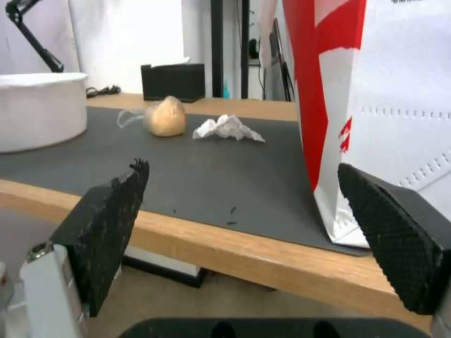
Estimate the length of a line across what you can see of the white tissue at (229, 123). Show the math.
Physical span ≈ 3.9 cm
Edges: (229, 115), (229, 136)
Span in the image = 136 - 115 = 21 px
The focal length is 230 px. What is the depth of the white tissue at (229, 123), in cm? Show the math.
Distance from the camera = focal length × physical span / span in the image = 230 × 3.9 / 21 = 42.7 cm
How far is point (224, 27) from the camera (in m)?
1.21
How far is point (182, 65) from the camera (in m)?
0.80
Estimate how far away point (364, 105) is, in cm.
17.5
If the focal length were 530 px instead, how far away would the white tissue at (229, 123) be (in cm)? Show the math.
Distance from the camera = focal length × physical span / span in the image = 530 × 3.9 / 21 = 98.4 cm
